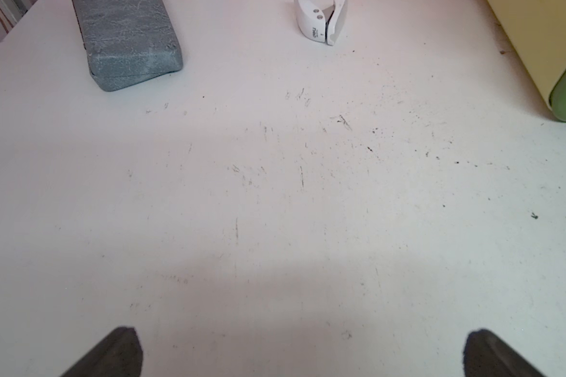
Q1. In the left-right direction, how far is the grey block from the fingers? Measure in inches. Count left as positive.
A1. 5.7

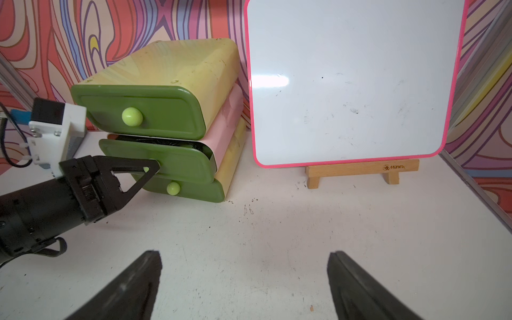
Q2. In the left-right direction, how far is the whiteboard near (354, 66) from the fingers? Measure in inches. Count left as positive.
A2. -7.1

